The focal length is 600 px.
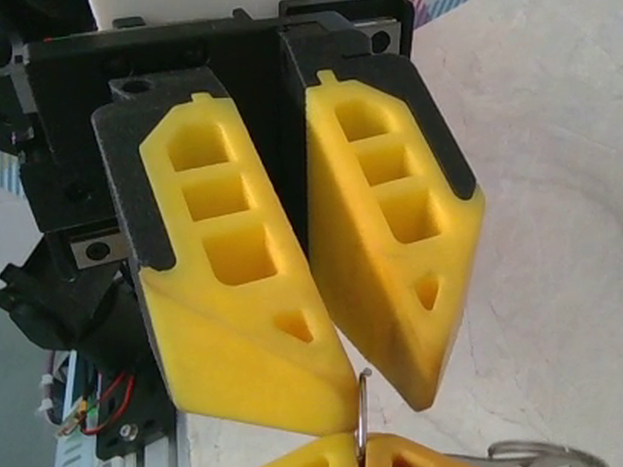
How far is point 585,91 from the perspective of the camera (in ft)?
1.611

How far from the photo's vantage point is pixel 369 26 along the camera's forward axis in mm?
155

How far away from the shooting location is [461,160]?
118mm

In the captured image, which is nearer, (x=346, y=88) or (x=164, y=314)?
(x=164, y=314)

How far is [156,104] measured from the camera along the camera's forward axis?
0.386 feet

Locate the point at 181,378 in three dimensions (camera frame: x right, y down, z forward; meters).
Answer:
(-0.021, 0.024, 0.101)

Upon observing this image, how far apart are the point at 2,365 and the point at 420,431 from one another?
0.464 metres

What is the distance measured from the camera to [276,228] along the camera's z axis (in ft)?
0.338

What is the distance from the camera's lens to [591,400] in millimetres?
335

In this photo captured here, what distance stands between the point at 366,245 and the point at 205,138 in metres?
0.037

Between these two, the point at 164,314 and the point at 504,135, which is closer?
the point at 164,314

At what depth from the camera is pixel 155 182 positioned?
0.105 meters

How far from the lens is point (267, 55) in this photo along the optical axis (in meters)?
0.138

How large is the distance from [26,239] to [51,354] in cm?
19.5

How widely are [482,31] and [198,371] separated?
1.957 ft

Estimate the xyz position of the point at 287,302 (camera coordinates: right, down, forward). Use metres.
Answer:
(-0.004, 0.011, 0.096)

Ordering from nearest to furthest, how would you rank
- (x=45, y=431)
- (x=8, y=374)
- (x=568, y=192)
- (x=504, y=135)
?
1. (x=568, y=192)
2. (x=504, y=135)
3. (x=45, y=431)
4. (x=8, y=374)

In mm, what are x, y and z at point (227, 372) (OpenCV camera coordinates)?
(-13, 22, 96)

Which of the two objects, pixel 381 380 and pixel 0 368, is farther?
pixel 0 368

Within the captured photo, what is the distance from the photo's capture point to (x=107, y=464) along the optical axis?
1.568ft

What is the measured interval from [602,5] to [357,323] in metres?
0.553

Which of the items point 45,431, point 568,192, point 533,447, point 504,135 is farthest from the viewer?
point 45,431

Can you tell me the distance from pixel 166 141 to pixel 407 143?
4.6 cm
